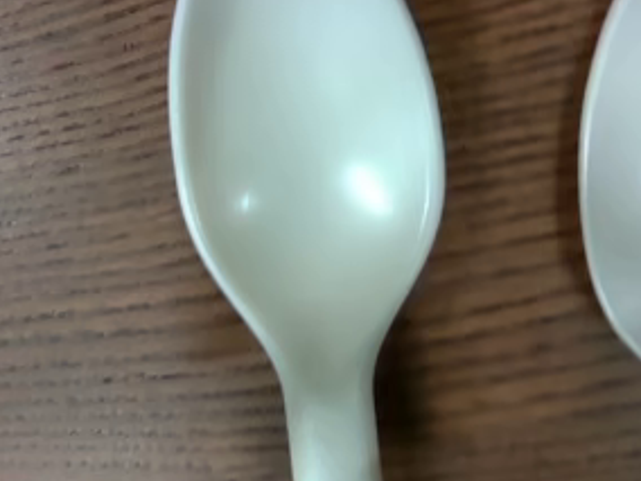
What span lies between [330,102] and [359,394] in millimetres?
41

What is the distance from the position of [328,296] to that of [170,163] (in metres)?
0.028

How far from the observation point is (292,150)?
0.091 metres

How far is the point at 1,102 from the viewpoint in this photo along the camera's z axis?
0.330 ft

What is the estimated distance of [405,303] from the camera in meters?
0.104

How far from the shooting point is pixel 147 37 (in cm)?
9.6

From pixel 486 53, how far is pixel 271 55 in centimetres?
2.7

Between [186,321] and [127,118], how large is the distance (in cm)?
3.1

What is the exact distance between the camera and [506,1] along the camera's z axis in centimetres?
8.9

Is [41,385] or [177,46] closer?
[177,46]

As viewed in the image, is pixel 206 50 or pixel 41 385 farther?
pixel 41 385

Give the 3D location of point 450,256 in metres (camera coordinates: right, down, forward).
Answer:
(0.018, 0.002, 0.101)

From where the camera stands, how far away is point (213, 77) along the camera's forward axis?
8.9 cm

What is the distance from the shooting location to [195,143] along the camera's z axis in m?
0.092

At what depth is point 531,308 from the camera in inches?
4.00

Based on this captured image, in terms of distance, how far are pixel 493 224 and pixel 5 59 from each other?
6.9cm

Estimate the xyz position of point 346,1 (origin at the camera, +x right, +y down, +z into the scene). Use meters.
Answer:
(0.003, -0.028, 0.086)

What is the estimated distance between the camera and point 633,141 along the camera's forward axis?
9.1cm

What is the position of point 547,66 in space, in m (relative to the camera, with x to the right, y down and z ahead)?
(0.028, -0.021, 0.091)

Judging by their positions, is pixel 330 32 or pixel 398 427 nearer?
pixel 330 32
